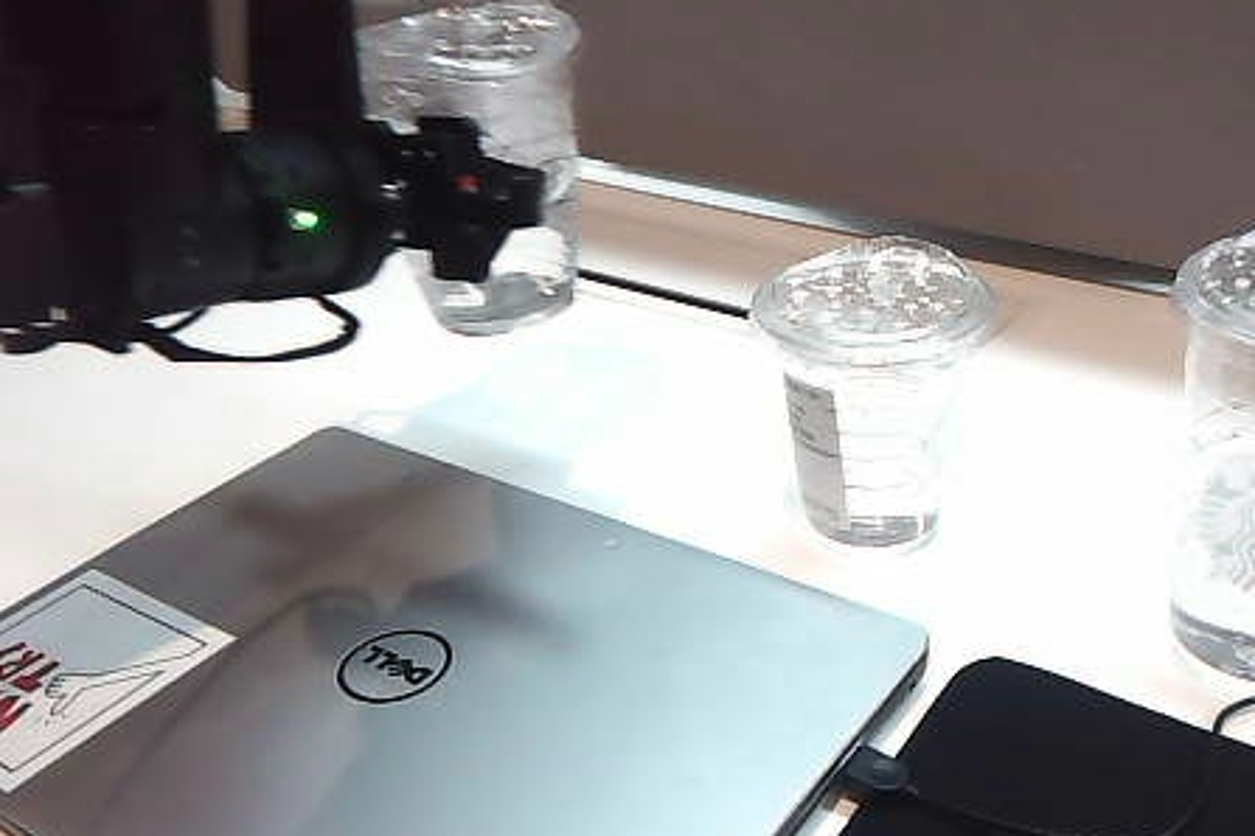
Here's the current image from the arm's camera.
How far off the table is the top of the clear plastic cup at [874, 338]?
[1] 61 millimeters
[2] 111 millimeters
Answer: [2]
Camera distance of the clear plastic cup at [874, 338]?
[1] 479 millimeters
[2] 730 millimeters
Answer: [1]
